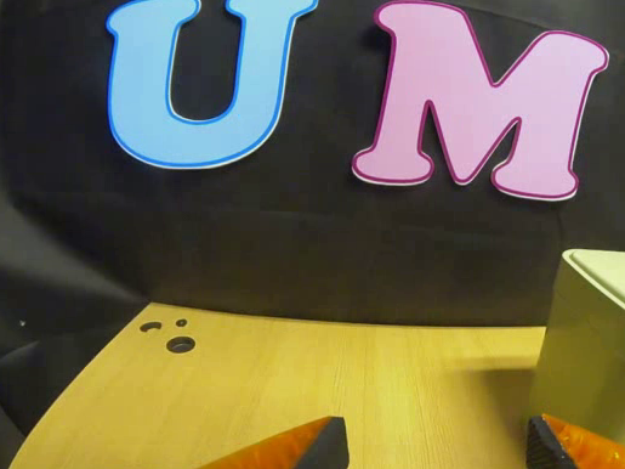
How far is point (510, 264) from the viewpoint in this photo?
1.870ft

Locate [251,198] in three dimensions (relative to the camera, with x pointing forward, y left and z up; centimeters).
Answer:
(57.8, 9.3, 6.0)

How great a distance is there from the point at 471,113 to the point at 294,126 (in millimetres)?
242

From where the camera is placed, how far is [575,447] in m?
0.09

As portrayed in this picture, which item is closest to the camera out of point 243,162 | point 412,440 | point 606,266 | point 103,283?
point 606,266

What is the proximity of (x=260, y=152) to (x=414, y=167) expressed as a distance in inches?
8.56

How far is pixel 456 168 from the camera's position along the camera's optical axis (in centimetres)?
50.8

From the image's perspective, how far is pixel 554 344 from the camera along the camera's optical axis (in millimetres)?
361

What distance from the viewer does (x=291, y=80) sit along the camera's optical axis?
1.612 ft

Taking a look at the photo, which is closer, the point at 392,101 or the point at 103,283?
the point at 392,101

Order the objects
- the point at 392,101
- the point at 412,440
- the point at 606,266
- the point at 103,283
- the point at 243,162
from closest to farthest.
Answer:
the point at 606,266, the point at 412,440, the point at 392,101, the point at 243,162, the point at 103,283

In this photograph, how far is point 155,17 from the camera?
0.47 meters

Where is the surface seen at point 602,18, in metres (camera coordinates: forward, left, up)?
(0.387, -0.402, 0.398)

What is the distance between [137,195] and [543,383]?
2.174 ft

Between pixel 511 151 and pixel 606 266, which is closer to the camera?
pixel 606 266

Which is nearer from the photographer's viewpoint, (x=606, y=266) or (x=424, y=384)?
(x=606, y=266)

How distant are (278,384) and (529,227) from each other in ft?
1.56

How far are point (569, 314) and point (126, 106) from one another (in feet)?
2.19

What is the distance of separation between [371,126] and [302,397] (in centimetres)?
43.7

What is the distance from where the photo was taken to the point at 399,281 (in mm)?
619

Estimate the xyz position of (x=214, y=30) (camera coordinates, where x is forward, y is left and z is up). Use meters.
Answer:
(0.474, 0.164, 0.318)

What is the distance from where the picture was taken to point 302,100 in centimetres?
50.1

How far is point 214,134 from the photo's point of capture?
0.53 metres
